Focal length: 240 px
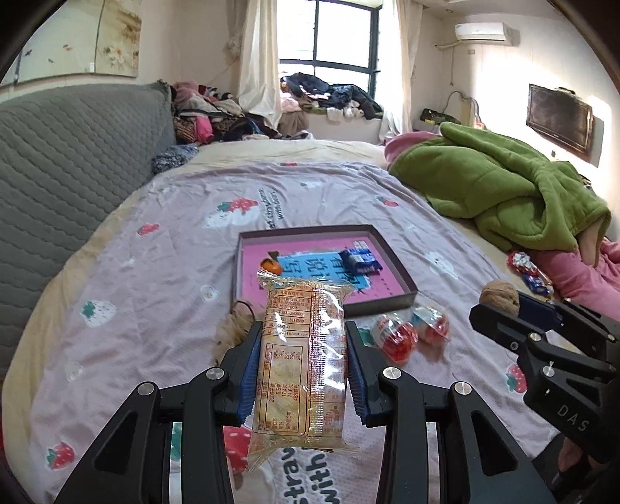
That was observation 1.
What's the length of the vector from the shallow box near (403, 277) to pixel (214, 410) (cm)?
Approximately 41.5 cm.
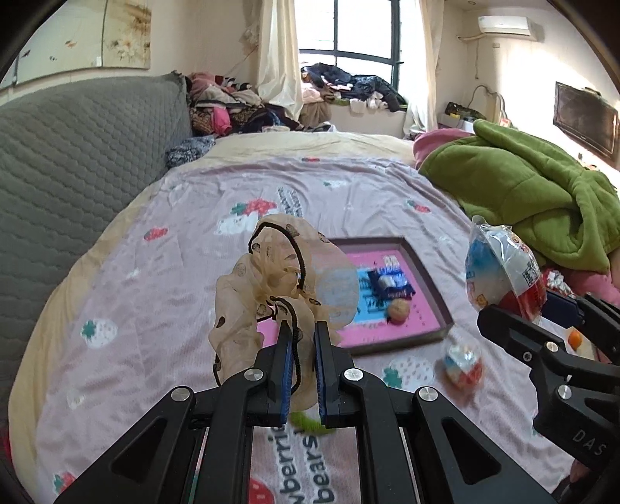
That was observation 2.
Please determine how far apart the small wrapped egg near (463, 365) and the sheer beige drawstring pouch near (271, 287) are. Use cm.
Approximately 26.4 cm.
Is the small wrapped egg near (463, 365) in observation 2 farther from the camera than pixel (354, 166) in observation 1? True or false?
False.
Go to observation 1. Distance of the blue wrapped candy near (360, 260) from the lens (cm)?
Approximately 43.5 cm.
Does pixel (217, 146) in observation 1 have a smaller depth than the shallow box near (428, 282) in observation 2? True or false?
False.
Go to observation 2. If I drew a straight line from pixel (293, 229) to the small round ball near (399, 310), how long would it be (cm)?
Approximately 26.6 cm.
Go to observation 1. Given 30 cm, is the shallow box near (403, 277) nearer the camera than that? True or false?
False.
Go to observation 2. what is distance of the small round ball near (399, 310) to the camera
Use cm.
Approximately 33.0 cm.
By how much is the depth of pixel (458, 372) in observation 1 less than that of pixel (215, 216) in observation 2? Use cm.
28.7 cm.
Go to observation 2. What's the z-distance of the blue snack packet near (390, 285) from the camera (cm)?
Approximately 36.3 cm.
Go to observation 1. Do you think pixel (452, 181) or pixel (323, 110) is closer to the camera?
Pixel (452, 181).
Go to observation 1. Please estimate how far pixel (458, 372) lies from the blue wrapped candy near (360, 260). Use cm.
Approximately 26.1 cm.
